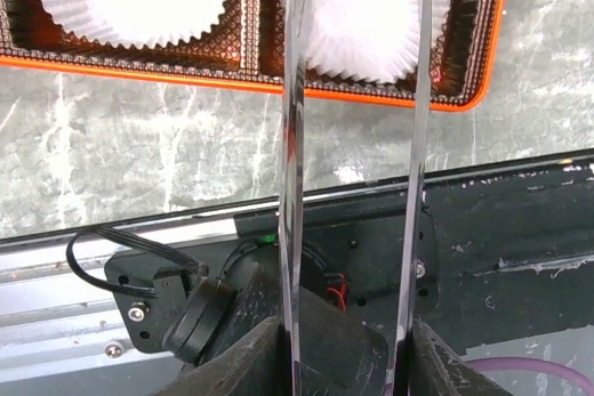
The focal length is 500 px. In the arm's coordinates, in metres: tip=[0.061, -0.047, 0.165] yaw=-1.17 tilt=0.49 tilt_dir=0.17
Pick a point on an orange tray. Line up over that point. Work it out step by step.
Orange tray: pixel (15, 38)
Where the gripper would land: (327, 190)
Error right in the picture ~ -0.134 m
Error up in the picture ~ 0.081 m
Picture right, in the arm's axes = (cos(yaw), sin(yaw)) = (cos(-1.17), sin(-1.17)) = (0.390, -0.921)
Picture up, in the arm's axes = (-sin(yaw), cos(yaw)) = (0.921, 0.390)
Move = error right * picture right + error up * picture up = -0.134 * (0.390, -0.921) + 0.081 * (0.921, 0.390) = (0.022, 0.155) m
New position = tip + move = (0.061, -0.047) + (0.022, 0.155) = (0.083, 0.108) m
Length of the move = sqrt(0.022**2 + 0.155**2) = 0.157 m
Already lined up (within 0.02 m)? 0.157 >= 0.02, so no
